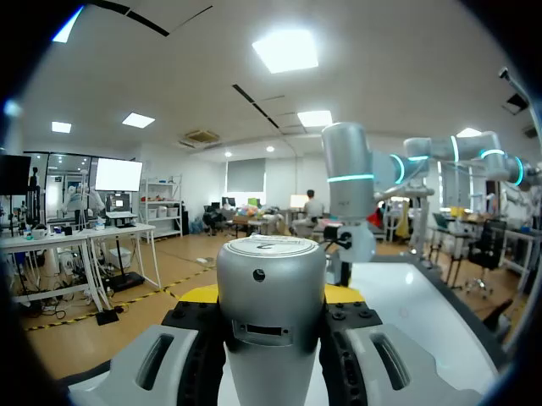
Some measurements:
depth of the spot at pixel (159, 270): 2.1 metres
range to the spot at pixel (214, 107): 2.6 metres
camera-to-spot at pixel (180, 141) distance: 4.1 metres
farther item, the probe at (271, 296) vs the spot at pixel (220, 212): The spot at pixel (220, 212)
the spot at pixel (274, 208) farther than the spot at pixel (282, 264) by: 5.2 metres
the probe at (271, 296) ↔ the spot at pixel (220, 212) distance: 5.6 metres
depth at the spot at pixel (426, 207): 1.7 metres
